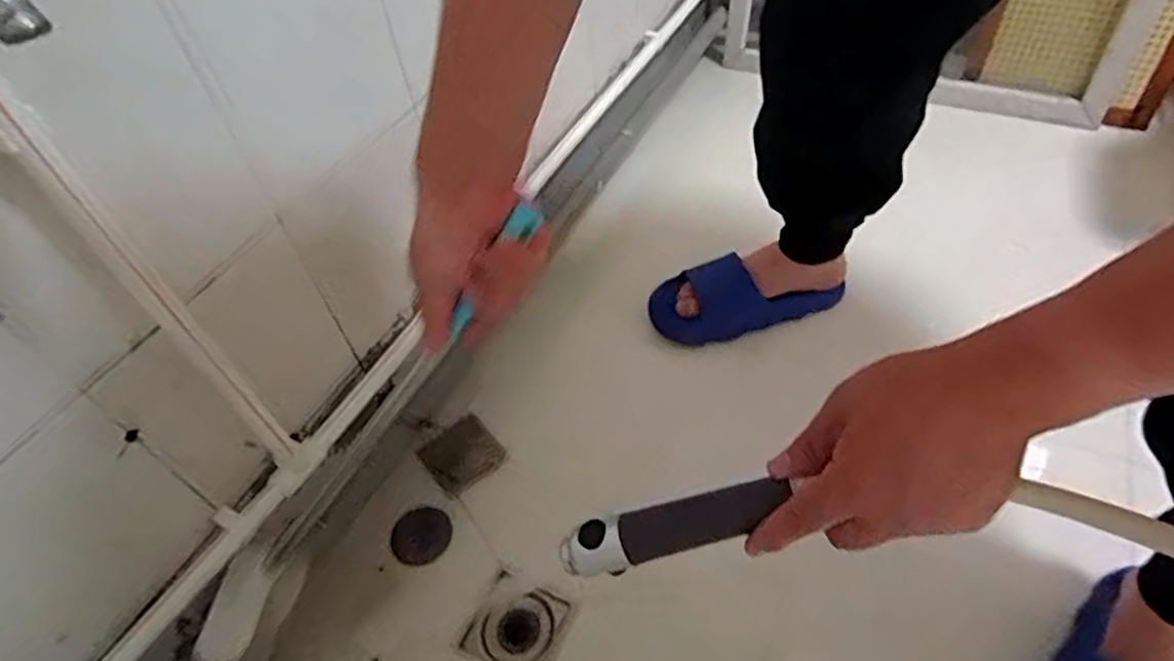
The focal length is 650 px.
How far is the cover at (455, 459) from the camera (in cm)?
83.7
